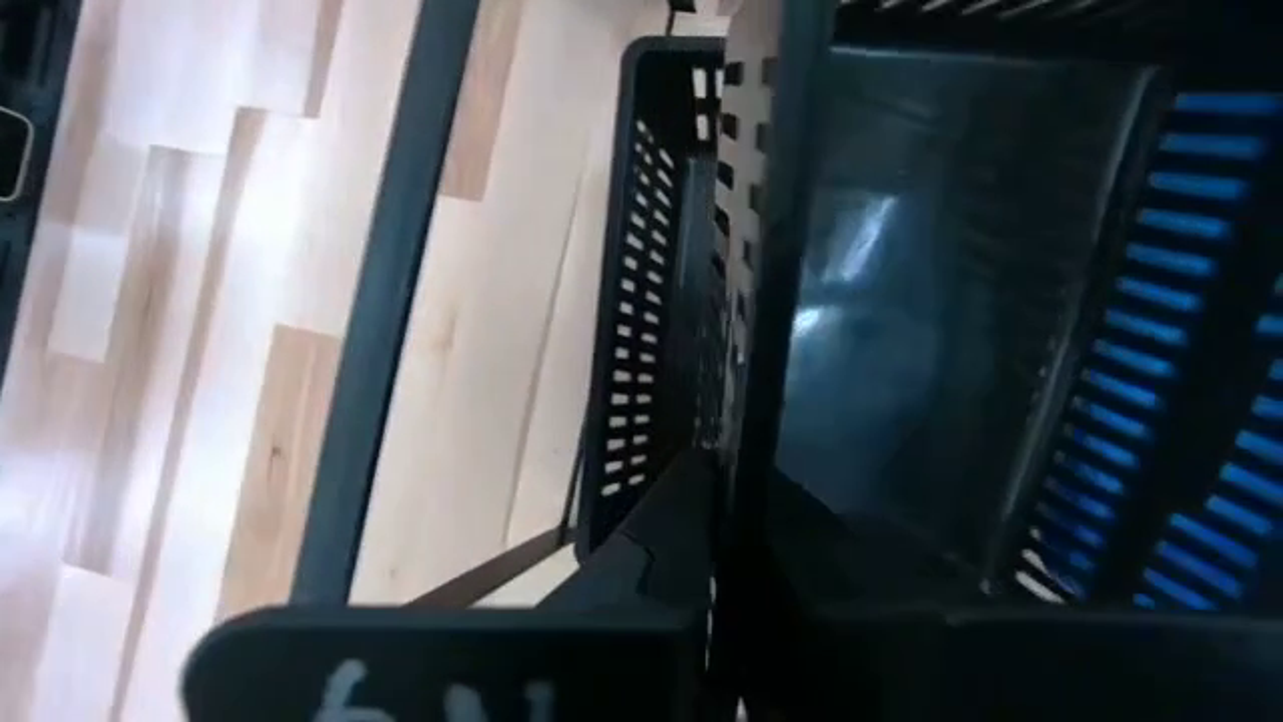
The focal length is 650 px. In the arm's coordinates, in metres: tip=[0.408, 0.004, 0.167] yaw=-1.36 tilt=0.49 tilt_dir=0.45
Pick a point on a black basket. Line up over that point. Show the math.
Black basket: pixel (656, 357)
Spot straight below the gripper: (721, 452)
Gap right in the picture ≈ -0.022 m
Gap up in the picture ≈ 0.034 m
Picture right, in the arm's axes = (cos(yaw), sin(yaw)) = (cos(-1.36), sin(-1.36)) = (0.209, -0.978)
Picture up, in the arm's axes = (-sin(yaw), cos(yaw)) = (0.978, 0.209)
Move = gap right × picture right + gap up × picture up = -0.022 × (0.209, -0.978) + 0.034 × (0.978, 0.209) = (0.029, 0.029) m
New position = tip + move = (0.408, 0.004) + (0.029, 0.029) = (0.437, 0.033) m
Length of the move = √(0.029² + 0.029²) = 0.041 m
Already lined up (within 0.02 m)? 0.041 ≥ 0.02, so no
